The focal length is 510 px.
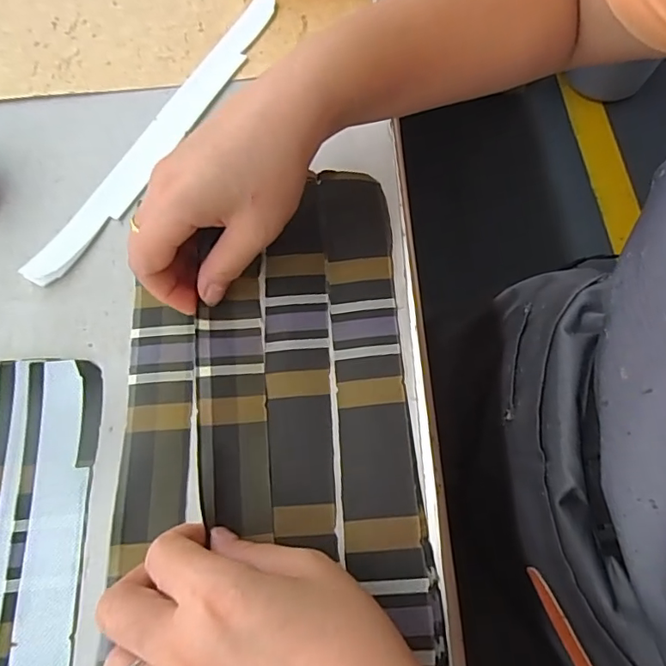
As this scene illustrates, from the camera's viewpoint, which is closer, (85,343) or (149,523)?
(149,523)

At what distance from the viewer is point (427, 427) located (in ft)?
0.84

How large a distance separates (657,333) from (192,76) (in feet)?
1.07

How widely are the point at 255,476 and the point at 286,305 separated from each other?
0.09 m

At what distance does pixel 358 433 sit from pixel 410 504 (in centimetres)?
4.2

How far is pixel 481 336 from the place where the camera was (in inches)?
17.40

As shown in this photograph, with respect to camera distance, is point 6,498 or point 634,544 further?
point 6,498

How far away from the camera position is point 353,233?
29.6 centimetres

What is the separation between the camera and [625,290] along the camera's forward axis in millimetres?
225

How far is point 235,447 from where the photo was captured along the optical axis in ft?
0.86

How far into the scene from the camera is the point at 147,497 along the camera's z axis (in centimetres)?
26.2

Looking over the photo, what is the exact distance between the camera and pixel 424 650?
0.21m

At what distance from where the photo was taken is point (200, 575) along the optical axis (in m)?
0.19

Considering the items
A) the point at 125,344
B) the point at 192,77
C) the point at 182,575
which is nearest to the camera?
the point at 182,575

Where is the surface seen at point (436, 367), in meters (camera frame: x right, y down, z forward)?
(0.091, 0.029, 0.443)

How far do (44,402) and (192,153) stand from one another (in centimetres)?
15.4

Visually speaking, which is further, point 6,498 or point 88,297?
point 88,297

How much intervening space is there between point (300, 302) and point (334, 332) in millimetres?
27

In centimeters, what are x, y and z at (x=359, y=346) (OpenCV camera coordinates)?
(1.4, 0.7, 27.4)

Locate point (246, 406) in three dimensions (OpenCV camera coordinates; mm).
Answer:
(-45, 38, 269)

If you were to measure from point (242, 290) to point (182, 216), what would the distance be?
67 mm

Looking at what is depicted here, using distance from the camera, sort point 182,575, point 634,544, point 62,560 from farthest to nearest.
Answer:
1. point 62,560
2. point 634,544
3. point 182,575

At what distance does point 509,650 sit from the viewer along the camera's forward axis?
422 mm
